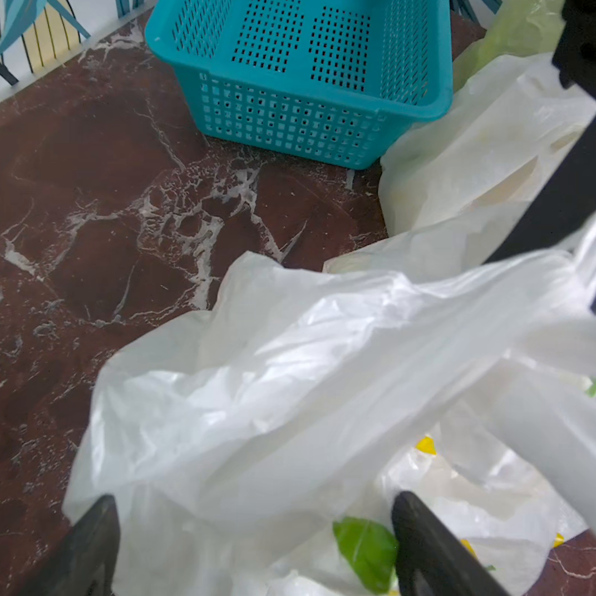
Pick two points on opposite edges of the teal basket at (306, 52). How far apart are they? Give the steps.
Physical size ~ 24.2 cm
Opposite edges: (172, 65), (451, 65)
Size in pixels = 451 - 172 = 279 px
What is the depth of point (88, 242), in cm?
34.9
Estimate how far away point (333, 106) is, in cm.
30.3
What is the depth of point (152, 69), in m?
0.45
